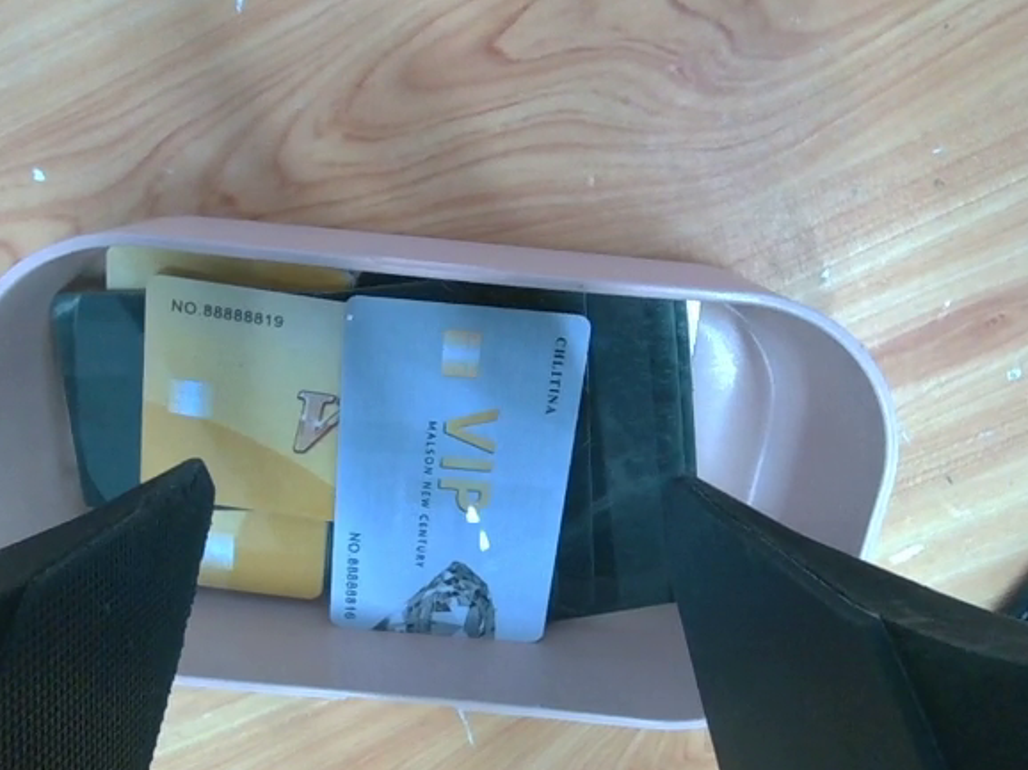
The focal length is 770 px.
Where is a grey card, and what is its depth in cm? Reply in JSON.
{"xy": [461, 372], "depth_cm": 17.2}
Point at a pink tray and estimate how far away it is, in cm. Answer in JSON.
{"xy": [795, 429], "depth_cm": 19.0}
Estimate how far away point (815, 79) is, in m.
0.170
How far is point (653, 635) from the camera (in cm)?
19.7
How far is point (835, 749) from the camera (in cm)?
8.4
